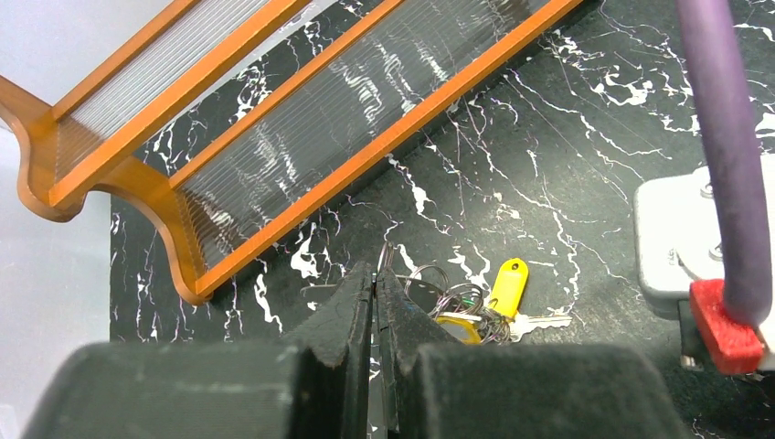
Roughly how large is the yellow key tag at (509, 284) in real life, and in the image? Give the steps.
Real size ≈ 4.3 cm
Opposite edges: (500, 312), (518, 258)
Apparent size = √((518 − 500)² + (312 − 258)²) = 57 px
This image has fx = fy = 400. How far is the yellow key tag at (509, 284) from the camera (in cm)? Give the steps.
Distance from the camera = focal length × real size ÷ apparent size = 400 × 4.3 ÷ 57 = 30.2 cm
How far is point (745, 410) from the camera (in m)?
0.212
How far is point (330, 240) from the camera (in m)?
0.376
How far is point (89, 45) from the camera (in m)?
0.449
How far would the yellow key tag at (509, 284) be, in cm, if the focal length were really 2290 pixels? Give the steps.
Distance from the camera = focal length × real size ÷ apparent size = 2290 × 4.3 ÷ 57 = 172.8 cm
